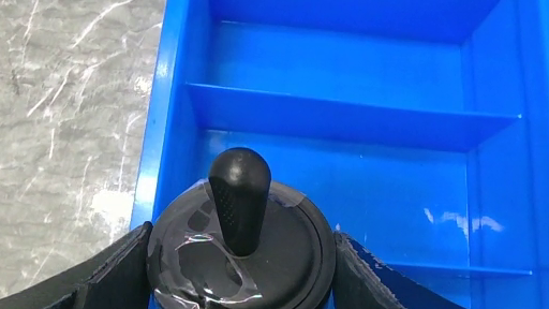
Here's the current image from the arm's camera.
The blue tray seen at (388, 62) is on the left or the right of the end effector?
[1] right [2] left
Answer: 1
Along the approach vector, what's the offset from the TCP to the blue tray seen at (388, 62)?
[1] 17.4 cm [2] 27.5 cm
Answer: 1
